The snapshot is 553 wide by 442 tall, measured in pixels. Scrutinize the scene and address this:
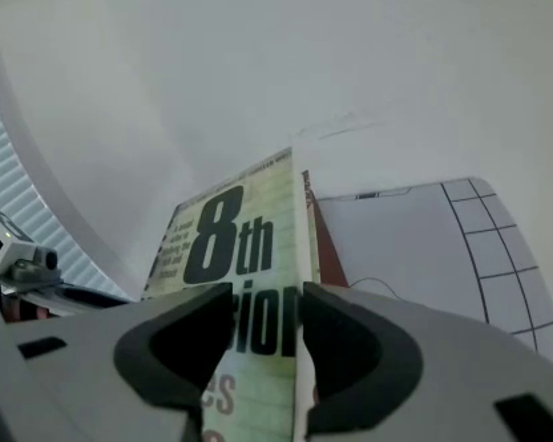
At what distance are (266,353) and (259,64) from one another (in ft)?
1.166

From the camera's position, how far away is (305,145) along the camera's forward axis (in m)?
0.335

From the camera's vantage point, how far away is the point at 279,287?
4.25 inches

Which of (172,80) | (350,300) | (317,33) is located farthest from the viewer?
(172,80)

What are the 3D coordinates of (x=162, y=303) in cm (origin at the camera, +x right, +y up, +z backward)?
(-4.8, -3.7, -7.9)

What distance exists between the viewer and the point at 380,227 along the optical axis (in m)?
0.288

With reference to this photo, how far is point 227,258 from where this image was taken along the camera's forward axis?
0.424 ft

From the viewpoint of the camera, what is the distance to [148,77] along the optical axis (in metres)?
0.319

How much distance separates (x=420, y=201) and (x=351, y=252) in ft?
0.476

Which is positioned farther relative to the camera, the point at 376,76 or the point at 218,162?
the point at 218,162

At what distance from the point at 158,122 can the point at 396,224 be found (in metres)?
0.530

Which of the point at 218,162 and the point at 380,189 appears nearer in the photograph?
the point at 380,189

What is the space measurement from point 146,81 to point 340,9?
1.347ft

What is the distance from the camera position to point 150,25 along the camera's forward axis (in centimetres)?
23.5

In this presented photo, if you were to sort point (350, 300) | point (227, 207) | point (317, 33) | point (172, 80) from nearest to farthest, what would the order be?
point (350, 300) → point (227, 207) → point (317, 33) → point (172, 80)

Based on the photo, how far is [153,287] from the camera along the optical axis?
160mm

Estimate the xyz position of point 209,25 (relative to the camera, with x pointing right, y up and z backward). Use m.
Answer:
(-0.110, 0.317, -0.226)

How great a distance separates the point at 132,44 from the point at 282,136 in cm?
39.5

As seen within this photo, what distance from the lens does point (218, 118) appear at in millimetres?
349

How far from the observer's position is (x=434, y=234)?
0.236 m

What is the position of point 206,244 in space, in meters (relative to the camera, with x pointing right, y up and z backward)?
(-0.051, -0.018, -0.143)

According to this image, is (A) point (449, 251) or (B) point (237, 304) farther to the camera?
(A) point (449, 251)

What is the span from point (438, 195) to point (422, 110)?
13.5cm
